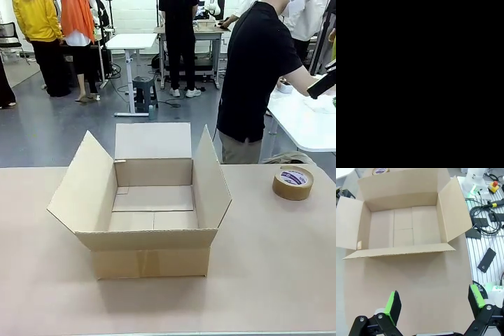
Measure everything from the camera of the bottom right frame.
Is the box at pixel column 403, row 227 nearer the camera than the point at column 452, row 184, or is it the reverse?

The point at column 452, row 184.

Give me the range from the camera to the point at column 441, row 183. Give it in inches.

26.7 inches.

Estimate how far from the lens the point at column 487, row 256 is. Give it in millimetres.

673 millimetres.

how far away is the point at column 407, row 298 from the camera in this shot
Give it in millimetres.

502 millimetres.

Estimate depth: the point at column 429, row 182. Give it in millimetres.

487 millimetres.

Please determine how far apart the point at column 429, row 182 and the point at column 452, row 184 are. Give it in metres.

0.104 metres.

